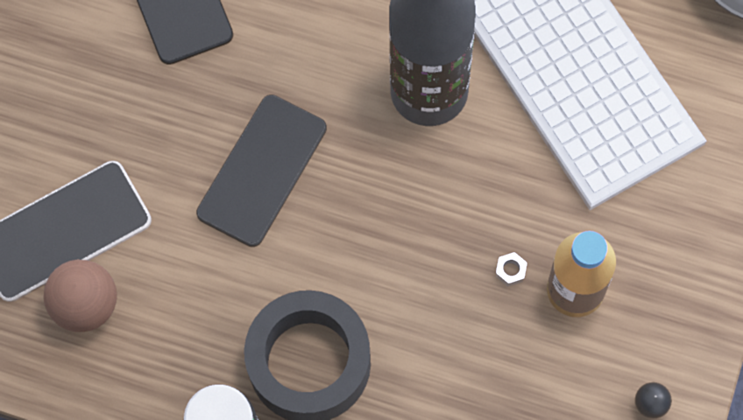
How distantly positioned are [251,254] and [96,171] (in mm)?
169

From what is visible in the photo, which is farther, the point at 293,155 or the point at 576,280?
the point at 293,155

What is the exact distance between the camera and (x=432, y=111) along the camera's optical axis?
67.71 inches

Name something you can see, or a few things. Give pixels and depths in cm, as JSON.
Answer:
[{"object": "bottle", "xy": [581, 274], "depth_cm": 159.5}]

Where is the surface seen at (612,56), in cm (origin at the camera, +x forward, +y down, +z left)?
(175.9, -14.8, -23.3)

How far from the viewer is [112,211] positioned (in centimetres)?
172.7

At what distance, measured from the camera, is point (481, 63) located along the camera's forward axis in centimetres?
177.7

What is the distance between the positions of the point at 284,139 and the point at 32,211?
0.812 feet

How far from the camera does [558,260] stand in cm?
161.1

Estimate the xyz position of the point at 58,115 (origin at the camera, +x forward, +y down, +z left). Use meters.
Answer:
(1.767, -0.092, 0.303)

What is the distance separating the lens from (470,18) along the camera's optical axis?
1.580 meters

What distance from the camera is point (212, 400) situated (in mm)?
1574

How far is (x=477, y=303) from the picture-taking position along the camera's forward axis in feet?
5.583

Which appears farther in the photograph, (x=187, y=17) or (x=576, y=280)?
(x=187, y=17)

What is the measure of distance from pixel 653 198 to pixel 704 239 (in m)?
0.061

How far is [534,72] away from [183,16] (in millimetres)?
347

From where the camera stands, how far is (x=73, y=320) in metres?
1.650
